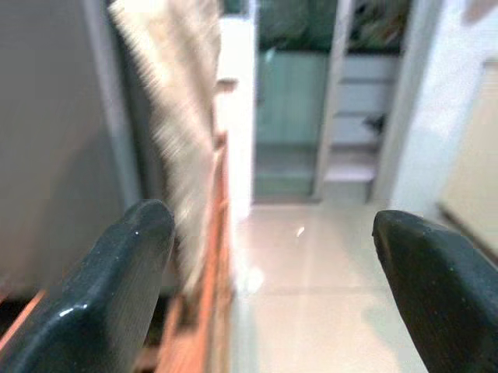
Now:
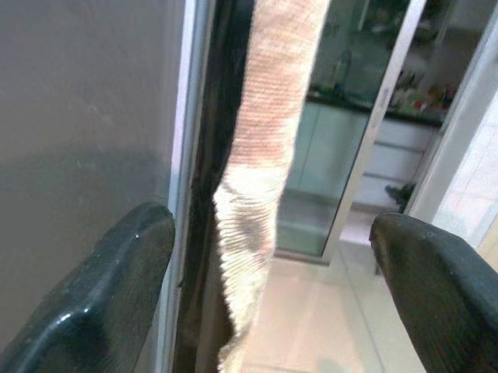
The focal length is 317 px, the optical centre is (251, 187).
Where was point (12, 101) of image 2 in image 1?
out of view
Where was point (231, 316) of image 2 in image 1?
[151, 96]
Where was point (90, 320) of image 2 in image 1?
on the gripper
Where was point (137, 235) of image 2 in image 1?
on the gripper
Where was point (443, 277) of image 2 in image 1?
on the gripper
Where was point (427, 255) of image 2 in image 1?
on the gripper
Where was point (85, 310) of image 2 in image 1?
on the gripper
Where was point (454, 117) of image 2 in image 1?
[414, 37]
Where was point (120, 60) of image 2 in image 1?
out of view
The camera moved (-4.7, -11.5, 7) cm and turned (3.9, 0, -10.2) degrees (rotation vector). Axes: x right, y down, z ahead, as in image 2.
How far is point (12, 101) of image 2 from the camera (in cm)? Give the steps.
Match in image 1: out of view, so can't triangulate
Depth ≈ 11.7 cm
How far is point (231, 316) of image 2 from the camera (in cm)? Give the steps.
Match in image 1: (151, 96)
Lens distortion: small
With the camera's turn undone = (151, 96) rotated by (-3.9, 0, 10.2) degrees = (168, 103)
Disparity in y = 103 - 316 = -213 px
Pixels from centre = 103 - 187 = -84 px
Depth = (focal length · move down - pixels from centre · move ahead) / disparity = (317 · (-11.5) - (-84) · 7) / (-213) = (-3645.5 - (-588)) / (-213) = -3057.5 / (-213) = 14.4 cm
